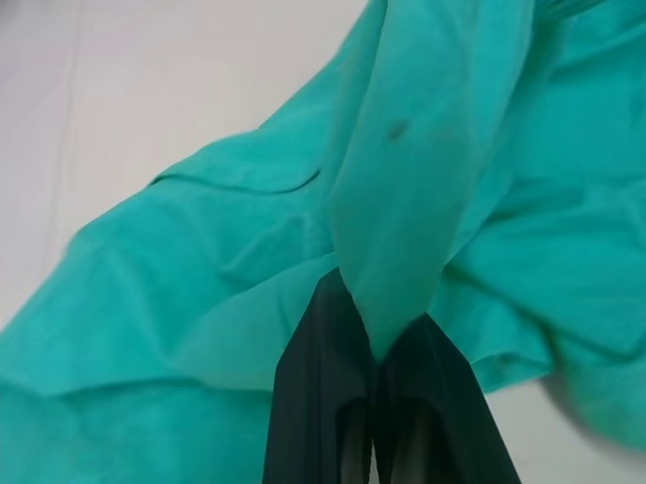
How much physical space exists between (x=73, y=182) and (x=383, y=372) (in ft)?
0.901

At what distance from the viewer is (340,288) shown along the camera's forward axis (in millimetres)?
70

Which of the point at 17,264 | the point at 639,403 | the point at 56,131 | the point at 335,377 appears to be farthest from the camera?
the point at 56,131

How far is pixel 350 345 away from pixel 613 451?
0.377 ft

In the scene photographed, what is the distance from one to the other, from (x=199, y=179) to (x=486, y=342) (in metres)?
0.125

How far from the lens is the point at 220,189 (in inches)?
6.29

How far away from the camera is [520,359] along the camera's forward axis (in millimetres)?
125

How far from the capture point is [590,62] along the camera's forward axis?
0.148m

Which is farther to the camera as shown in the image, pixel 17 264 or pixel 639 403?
pixel 17 264

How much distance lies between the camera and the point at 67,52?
0.363m

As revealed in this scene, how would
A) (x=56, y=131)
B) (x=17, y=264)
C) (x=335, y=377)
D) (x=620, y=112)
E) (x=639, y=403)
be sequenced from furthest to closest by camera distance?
(x=56, y=131)
(x=17, y=264)
(x=620, y=112)
(x=639, y=403)
(x=335, y=377)

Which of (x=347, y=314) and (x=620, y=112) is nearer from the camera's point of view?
(x=347, y=314)

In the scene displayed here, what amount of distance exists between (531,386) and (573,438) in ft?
0.079

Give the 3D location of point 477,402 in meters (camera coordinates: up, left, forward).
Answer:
(-0.026, -0.024, 0.062)

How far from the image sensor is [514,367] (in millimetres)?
126

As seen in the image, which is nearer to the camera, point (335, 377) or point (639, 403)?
point (335, 377)

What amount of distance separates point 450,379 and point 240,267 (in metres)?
0.090

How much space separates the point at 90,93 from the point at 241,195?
0.808 ft

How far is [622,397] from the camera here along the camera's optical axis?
0.380 feet

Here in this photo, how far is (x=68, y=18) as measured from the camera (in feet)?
1.315

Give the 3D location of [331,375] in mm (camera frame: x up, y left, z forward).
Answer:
(-21, -1, 61)

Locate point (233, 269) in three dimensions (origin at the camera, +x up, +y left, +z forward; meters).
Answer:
(-0.010, 0.031, 0.138)

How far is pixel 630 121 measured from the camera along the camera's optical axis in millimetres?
144
